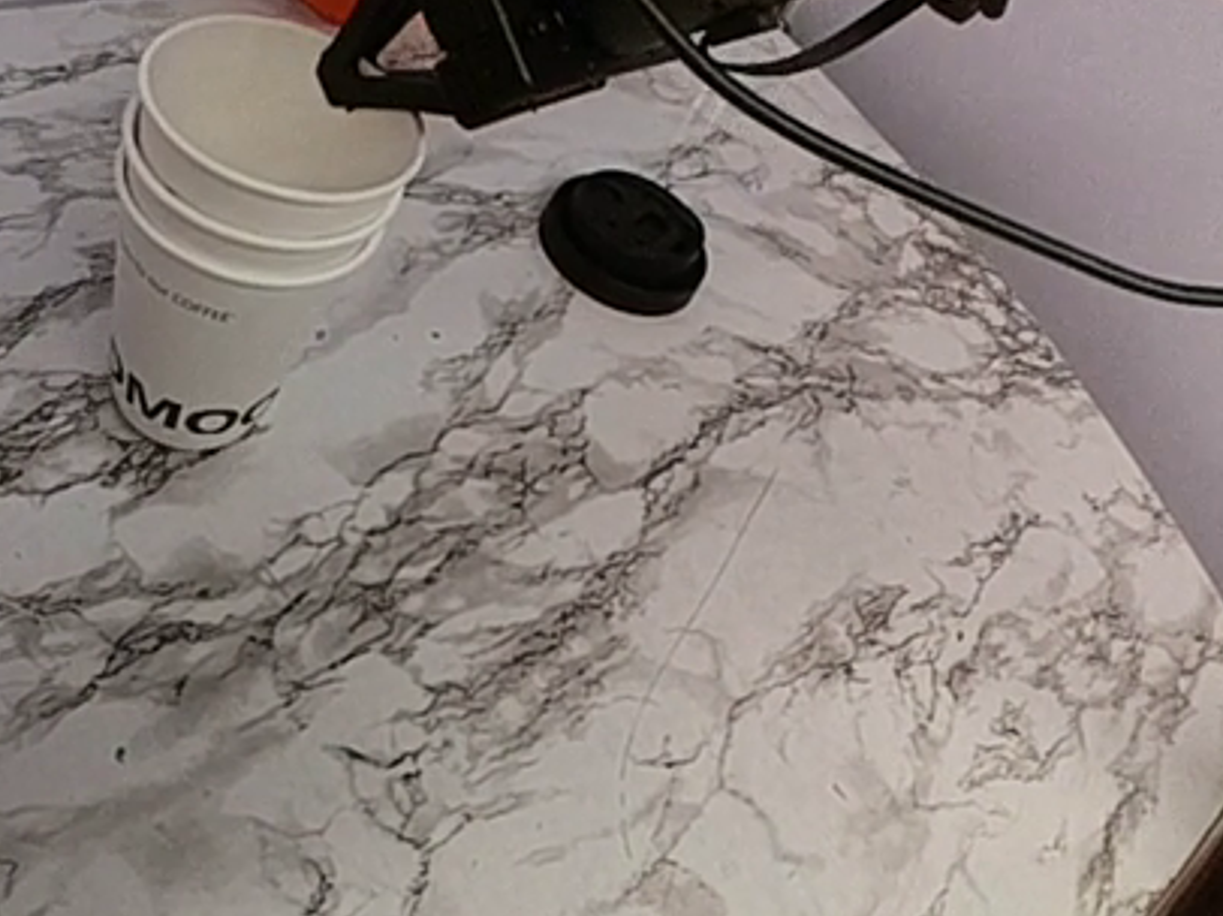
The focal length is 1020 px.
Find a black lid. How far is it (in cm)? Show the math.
Position in the image: (625, 239)
Edges: (548, 202), (702, 279)
Size in the image = √((702 - 548)² + (279 - 202)²) = 172 px
True size ≈ 8.7 cm
Distance = focal length · true size / size in the image = 1020 · 8.7 / 172 = 51.6 cm
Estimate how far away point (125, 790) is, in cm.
31.1
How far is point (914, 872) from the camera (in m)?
0.392
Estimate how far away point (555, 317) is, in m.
0.476
